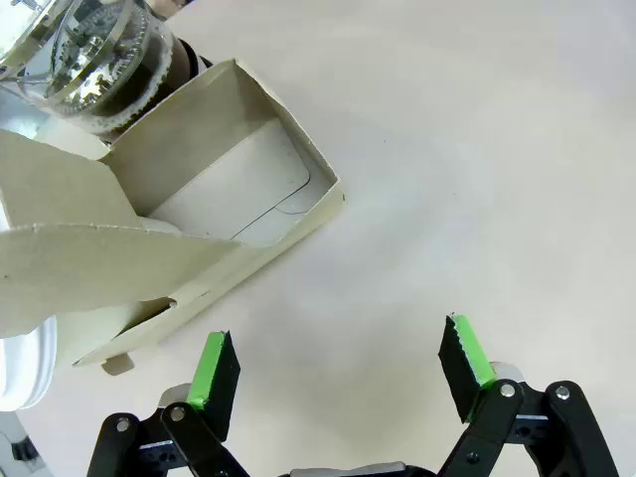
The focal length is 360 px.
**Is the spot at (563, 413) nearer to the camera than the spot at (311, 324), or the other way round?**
The closer one is the spot at (563, 413).

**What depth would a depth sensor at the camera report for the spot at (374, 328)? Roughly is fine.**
The spot at (374, 328) sits about 23 centimeters away.

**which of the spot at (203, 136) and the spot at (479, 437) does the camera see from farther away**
The spot at (203, 136) is farther.

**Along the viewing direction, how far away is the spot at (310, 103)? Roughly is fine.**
25 centimeters.

